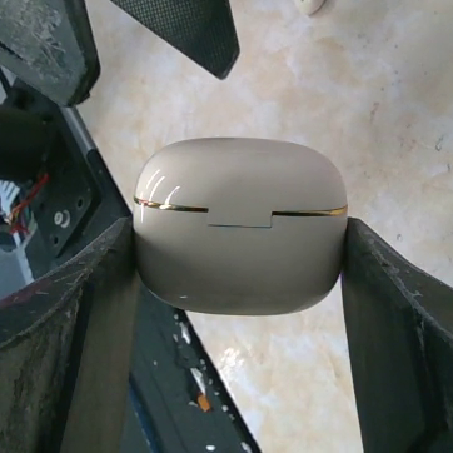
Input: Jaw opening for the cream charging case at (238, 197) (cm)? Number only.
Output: 5.1
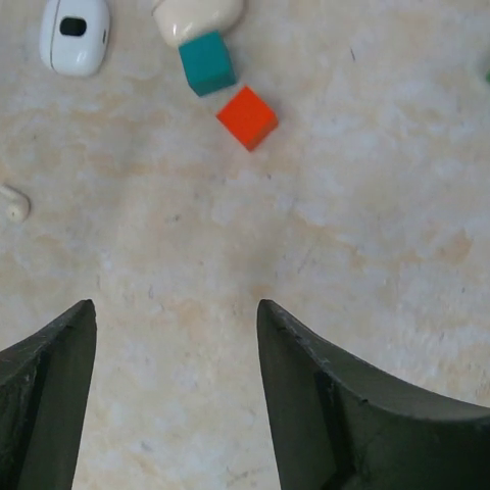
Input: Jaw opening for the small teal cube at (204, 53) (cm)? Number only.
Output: 2.7
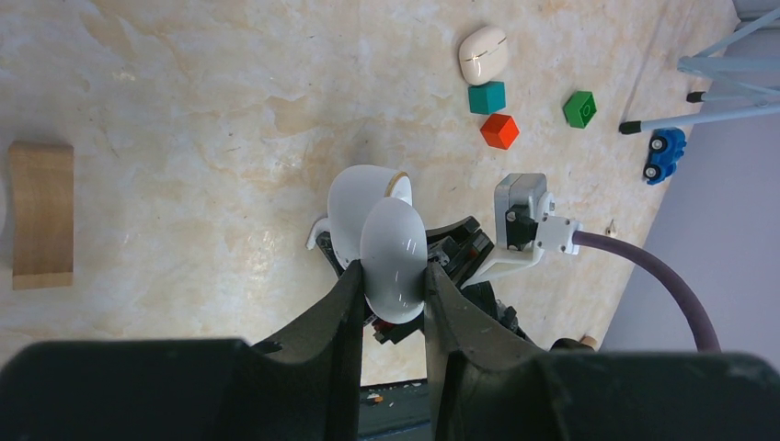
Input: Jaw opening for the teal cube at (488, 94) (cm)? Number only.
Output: 3.4
